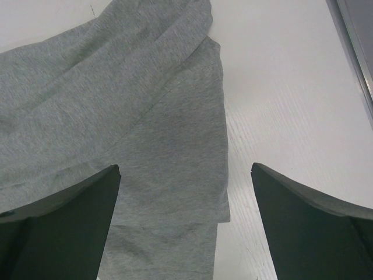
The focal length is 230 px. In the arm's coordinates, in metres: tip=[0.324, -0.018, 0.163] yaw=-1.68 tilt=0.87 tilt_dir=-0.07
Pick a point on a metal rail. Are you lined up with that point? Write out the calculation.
Metal rail: at (359, 47)
Going straight down, the gripper lands at: (191, 155)
Offset right in the image ≈ 0.224 m
Offset up in the image ≈ 0.142 m
Image right, in the arm's axes = (cos(yaw), sin(yaw)) = (cos(-1.68), sin(-1.68)) = (-0.109, -0.994)
Image up, in the arm's axes = (-sin(yaw), cos(yaw)) = (0.994, -0.109)
Move = offset right * image right + offset up * image up = 0.224 * (-0.109, -0.994) + 0.142 * (0.994, -0.109) = (0.117, -0.238) m
Goal = tip + move = (0.324, -0.018) + (0.117, -0.238) = (0.441, -0.256) m
Distance to move = sqrt(0.117^2 + (-0.238)^2) = 0.265 m
Lined up (within 0.02 m)? 0.265 >= 0.02, so no
